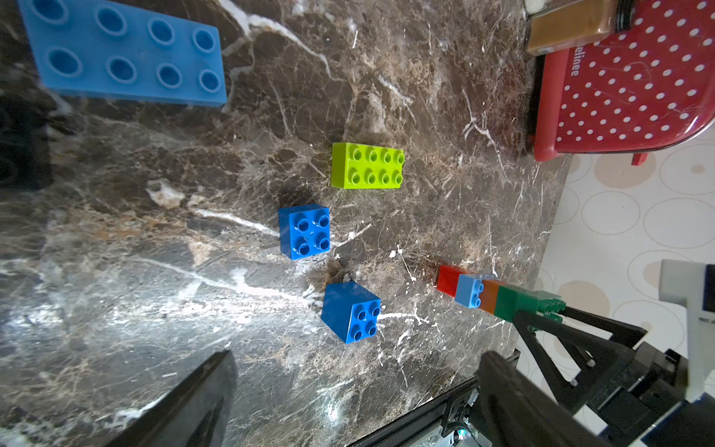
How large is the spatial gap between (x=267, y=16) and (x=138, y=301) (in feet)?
0.567

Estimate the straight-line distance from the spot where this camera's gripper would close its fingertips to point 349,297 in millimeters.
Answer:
111

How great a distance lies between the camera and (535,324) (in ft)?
0.777

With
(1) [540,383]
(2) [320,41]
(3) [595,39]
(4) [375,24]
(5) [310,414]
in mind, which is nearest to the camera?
(2) [320,41]

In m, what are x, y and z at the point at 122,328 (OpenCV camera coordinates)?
(-0.128, 0.054, 0.138)

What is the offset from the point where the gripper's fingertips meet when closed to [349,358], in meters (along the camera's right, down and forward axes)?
(-0.005, 0.082, 0.167)

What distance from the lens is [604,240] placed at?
63.3cm

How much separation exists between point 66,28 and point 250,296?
150 mm

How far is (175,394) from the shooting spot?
0.073 m

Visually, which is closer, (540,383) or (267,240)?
(267,240)

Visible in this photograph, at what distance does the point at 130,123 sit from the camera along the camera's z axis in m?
0.123

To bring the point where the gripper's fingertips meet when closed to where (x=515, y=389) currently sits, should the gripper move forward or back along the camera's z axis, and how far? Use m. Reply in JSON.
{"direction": "back", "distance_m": 0.021}

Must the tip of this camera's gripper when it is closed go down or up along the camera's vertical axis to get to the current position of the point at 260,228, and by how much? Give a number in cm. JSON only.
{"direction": "up", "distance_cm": 4.7}

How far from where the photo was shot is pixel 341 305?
0.204 m

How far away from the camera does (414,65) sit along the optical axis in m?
0.235

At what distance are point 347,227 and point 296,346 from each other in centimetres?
10.5

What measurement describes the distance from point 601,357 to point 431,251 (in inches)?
6.65

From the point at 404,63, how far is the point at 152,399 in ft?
0.988

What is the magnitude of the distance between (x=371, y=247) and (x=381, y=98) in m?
0.129

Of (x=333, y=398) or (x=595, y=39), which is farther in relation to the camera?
(x=595, y=39)

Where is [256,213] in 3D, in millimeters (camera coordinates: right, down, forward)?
(-66, -7, 171)

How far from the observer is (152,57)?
4.26 inches

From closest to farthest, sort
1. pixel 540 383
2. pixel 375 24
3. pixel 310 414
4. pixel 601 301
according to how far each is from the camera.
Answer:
pixel 375 24
pixel 310 414
pixel 601 301
pixel 540 383

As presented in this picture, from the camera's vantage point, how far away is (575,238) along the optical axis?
0.675 metres

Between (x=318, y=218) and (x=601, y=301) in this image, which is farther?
(x=601, y=301)

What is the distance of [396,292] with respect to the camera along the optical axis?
28.9 centimetres

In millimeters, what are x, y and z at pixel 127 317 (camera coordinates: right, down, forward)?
(-125, 49, 138)
